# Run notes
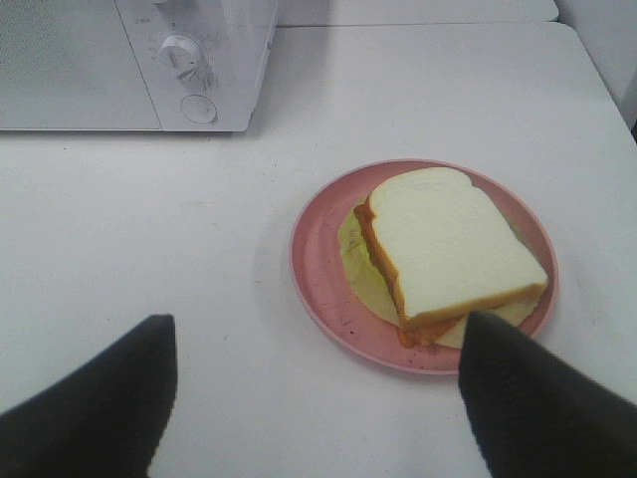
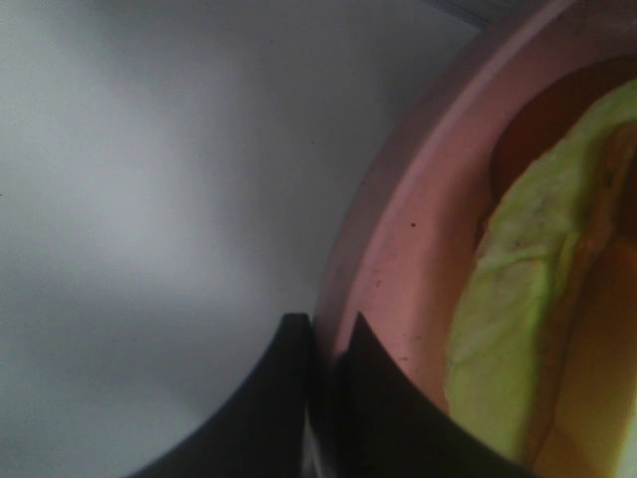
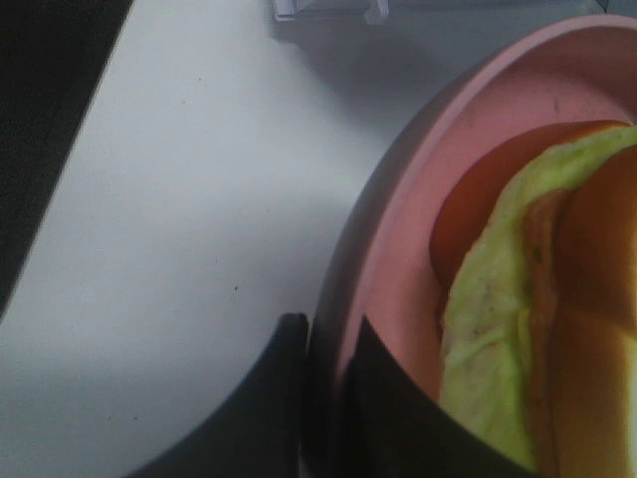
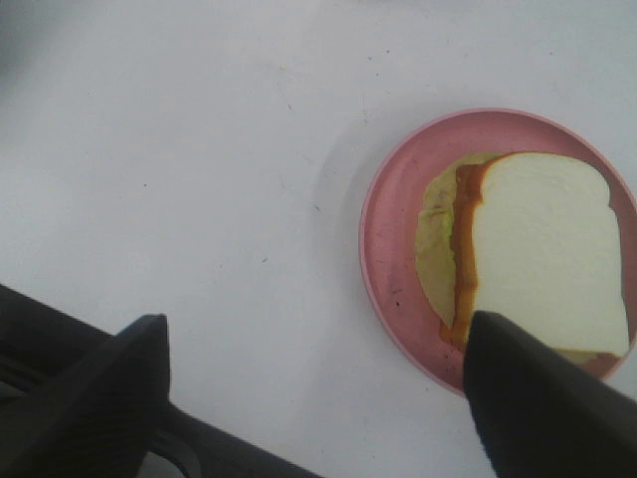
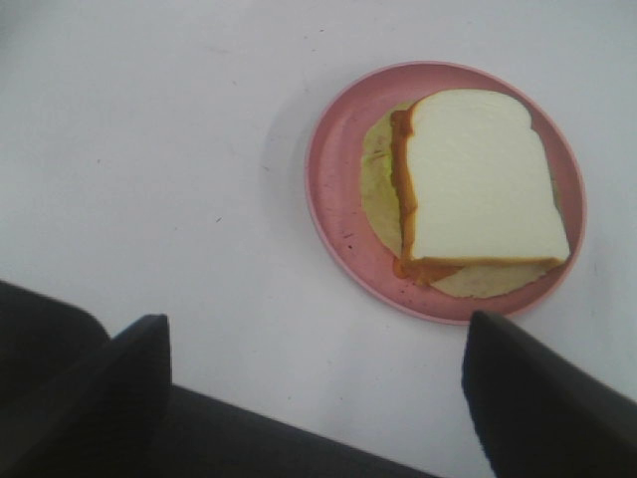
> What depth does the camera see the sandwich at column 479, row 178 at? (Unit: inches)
13.2 inches.
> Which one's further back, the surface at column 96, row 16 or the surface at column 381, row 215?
The surface at column 96, row 16.
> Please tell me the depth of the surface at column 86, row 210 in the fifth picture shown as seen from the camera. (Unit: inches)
14.0 inches.
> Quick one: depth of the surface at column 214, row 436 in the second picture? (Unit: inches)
2.7 inches.
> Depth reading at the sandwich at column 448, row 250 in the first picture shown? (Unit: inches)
14.6 inches.
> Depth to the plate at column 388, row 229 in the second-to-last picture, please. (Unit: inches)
14.1 inches.
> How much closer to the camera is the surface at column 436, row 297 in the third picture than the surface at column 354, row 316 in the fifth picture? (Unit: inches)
8.4 inches.
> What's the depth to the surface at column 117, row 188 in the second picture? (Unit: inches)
7.5 inches.
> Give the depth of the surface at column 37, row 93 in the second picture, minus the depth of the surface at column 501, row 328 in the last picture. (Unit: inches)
2.5 inches.
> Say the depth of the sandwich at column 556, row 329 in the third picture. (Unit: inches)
4.5 inches.
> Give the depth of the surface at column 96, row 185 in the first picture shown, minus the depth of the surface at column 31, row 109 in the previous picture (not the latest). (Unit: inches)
5.9 inches.
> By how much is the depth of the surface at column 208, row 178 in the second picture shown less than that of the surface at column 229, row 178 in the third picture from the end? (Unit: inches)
2.6 inches.
